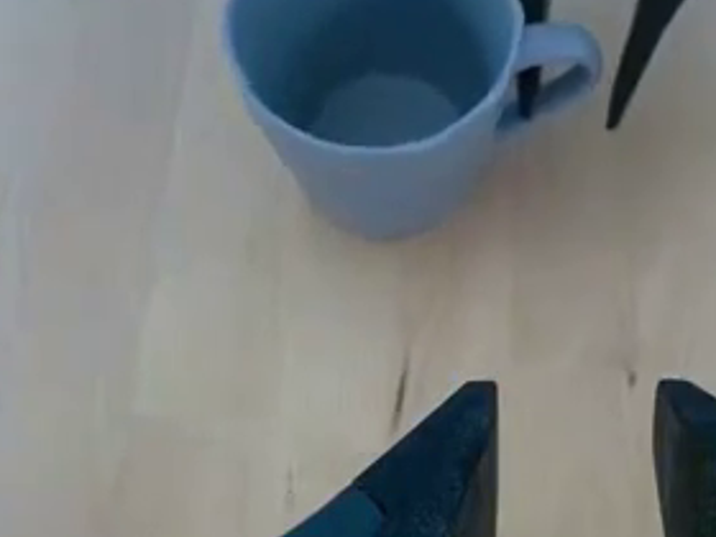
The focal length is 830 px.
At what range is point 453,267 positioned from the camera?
1.077ft

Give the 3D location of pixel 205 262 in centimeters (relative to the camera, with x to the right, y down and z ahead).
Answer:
(-5.7, -0.2, 33.7)

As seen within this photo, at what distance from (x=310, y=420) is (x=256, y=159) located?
10.9 centimetres

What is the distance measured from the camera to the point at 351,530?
6.6 cm

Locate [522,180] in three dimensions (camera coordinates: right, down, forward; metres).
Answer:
(0.069, -0.037, 0.338)

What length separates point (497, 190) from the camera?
0.34m

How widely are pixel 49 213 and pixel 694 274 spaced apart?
0.26 metres

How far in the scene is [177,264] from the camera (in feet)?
1.11

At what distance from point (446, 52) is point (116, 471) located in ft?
0.65

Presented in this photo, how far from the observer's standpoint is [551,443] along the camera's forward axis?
0.30 metres

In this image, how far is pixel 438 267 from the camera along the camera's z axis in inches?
12.95

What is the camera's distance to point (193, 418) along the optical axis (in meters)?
0.32

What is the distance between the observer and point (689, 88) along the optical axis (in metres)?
0.34

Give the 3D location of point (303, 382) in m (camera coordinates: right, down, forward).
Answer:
(-0.019, 0.043, 0.320)

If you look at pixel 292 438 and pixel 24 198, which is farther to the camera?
pixel 24 198

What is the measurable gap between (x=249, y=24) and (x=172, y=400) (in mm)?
140

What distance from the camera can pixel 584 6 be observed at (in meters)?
0.36

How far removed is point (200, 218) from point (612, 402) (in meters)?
0.18

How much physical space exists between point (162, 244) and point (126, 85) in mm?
73
